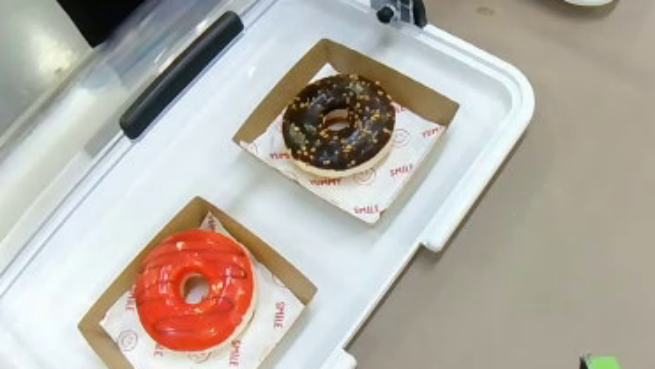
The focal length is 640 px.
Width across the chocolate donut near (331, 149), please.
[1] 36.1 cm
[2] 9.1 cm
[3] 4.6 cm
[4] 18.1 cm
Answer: [2] 9.1 cm
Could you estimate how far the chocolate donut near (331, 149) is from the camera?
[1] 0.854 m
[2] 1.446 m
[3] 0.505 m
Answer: [3] 0.505 m
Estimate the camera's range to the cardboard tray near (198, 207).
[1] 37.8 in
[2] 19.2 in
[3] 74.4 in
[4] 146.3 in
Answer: [2] 19.2 in
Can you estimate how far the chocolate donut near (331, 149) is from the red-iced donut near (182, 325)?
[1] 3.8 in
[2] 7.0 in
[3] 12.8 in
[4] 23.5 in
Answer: [2] 7.0 in
